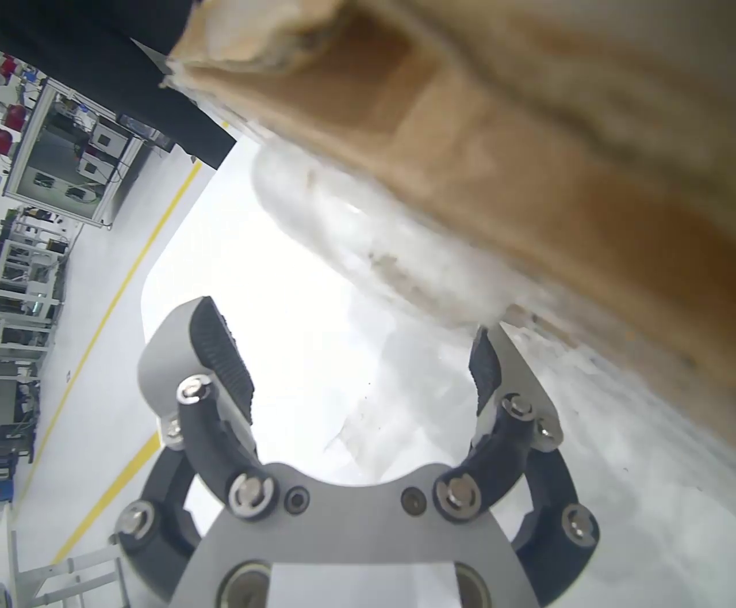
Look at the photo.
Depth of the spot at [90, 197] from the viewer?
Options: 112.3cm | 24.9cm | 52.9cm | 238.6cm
238.6cm
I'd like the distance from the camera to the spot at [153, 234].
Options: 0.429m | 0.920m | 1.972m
1.972m
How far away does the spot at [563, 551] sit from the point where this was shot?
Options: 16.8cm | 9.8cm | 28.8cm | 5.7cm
5.7cm
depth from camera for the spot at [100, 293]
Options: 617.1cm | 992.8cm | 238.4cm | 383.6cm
238.4cm
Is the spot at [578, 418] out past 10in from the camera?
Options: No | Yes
No
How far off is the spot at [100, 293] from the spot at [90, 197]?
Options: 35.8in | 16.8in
35.8in
